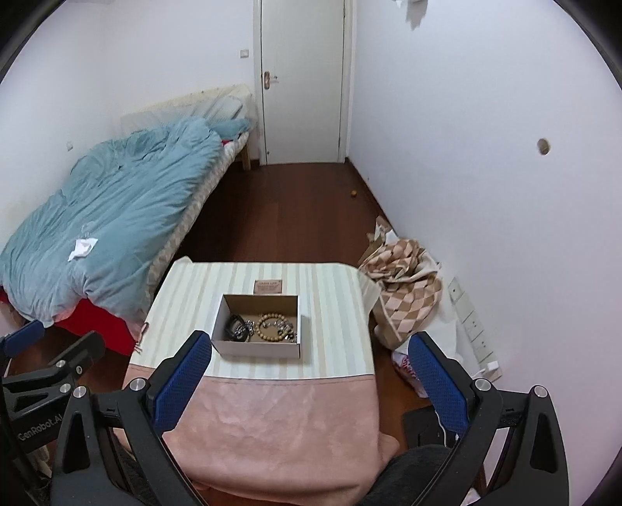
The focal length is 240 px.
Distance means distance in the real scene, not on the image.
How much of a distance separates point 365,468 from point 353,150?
245.4cm

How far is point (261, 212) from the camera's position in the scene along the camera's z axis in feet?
5.68

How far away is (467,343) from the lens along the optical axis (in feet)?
2.40

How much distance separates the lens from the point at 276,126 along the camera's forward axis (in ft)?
7.07

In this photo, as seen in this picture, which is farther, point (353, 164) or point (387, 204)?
point (353, 164)

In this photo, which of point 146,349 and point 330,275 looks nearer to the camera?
point 146,349

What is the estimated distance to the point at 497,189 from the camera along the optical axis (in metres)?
0.56

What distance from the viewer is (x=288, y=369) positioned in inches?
18.36

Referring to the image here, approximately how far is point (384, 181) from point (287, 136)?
1.28m

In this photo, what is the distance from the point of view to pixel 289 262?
1.36 metres

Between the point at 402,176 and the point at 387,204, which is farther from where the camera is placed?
the point at 387,204

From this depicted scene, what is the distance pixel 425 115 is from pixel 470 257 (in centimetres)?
69.3

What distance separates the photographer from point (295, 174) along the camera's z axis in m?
2.27

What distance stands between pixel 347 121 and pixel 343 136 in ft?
0.57

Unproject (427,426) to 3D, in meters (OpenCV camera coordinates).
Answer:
(0.448, 0.614, 0.682)

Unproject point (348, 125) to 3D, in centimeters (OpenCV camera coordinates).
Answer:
(41.2, -146.5, 221.1)

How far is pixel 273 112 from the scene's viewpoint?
2.04 meters

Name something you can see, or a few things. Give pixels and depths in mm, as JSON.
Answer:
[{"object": "open white cardboard box", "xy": [257, 347], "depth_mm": 446}, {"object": "pink cloth", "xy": [280, 420], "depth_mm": 385}]
